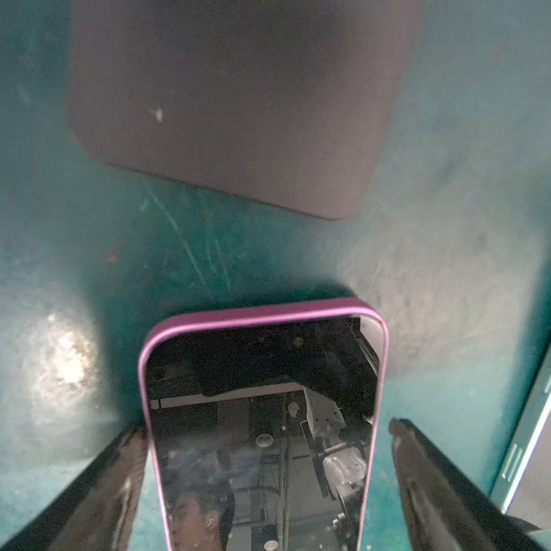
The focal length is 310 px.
vertical gripper-frame offset to the purple phone seen at <261, 383>? Round it.
=> Approximately 2 centimeters up.
